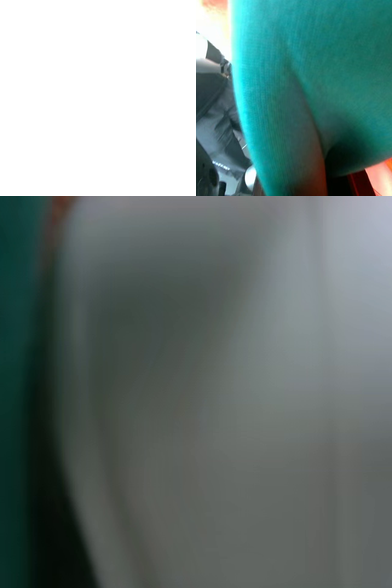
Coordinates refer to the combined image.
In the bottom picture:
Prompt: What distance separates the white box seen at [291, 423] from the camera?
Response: 8.9cm.

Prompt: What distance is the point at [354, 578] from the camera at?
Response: 8.9cm.

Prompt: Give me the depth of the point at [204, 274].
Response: 9.1cm.

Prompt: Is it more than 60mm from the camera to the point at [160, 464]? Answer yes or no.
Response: Yes.

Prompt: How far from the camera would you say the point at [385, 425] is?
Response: 9.2cm.

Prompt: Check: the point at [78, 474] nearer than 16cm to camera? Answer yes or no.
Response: Yes.

